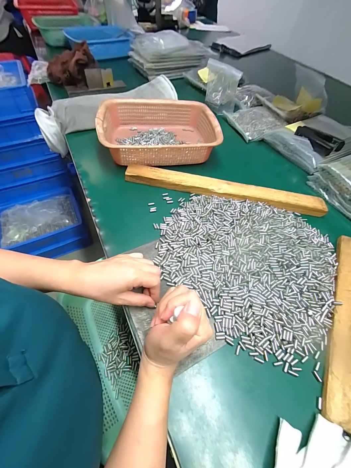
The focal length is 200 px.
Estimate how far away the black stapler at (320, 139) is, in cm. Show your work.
Edge pixels: (294, 132), (339, 151)
True span ≈ 12.8 cm
Apparent span = √((339 − 294)² + (151 − 132)²) = 49 px
Distance = focal length × true span ÷ apparent span = 200 × 12.8 ÷ 49 = 52.2 cm
